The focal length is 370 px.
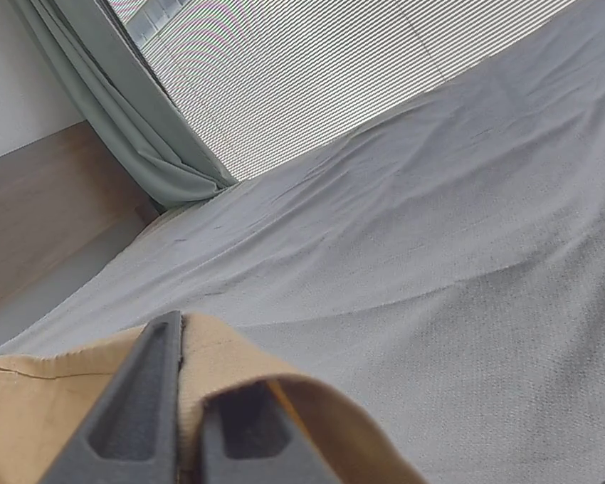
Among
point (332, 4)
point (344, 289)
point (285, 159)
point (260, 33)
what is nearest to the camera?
point (344, 289)

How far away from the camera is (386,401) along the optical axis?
0.252 m

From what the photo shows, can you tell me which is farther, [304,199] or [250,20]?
[250,20]

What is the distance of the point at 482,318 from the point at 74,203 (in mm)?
1179

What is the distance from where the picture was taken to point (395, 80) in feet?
3.165

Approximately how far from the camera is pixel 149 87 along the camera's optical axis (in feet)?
3.407

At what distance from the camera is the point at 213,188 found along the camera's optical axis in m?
1.178

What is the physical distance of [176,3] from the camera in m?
0.974

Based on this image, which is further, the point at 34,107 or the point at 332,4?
the point at 34,107

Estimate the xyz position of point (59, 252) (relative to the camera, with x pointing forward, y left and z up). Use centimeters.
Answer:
(98.7, 72.4, -7.2)

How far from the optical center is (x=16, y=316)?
0.851 meters

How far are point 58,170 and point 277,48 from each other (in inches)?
32.68

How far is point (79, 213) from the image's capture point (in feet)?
3.504

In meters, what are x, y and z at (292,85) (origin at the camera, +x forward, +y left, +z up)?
(1.039, 0.015, 0.455)

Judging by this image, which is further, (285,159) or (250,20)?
(285,159)

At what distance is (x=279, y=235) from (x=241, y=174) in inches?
27.47

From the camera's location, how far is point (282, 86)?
1.050 metres

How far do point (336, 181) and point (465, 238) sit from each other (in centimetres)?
36.5

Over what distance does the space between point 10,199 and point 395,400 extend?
44.41 inches

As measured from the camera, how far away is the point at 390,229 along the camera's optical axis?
0.439 metres

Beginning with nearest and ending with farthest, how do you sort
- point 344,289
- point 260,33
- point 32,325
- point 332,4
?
point 344,289, point 32,325, point 332,4, point 260,33

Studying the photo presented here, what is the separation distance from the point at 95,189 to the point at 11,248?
36.8cm

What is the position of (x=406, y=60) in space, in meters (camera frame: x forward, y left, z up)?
(0.929, -0.301, 0.460)
